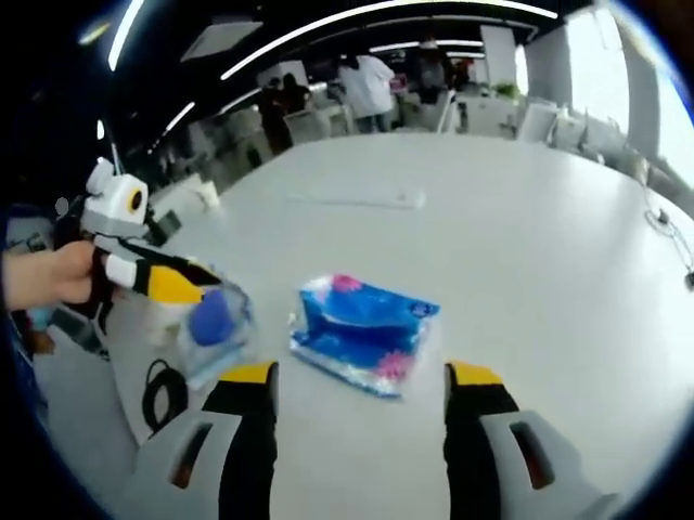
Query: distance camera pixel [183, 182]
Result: 150.7 centimetres
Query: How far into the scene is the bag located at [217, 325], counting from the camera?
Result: 25.9 centimetres
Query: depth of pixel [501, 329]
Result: 19.4 centimetres
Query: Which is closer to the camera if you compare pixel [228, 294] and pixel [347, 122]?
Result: Pixel [228, 294]
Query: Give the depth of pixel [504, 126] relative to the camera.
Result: 203.6 centimetres
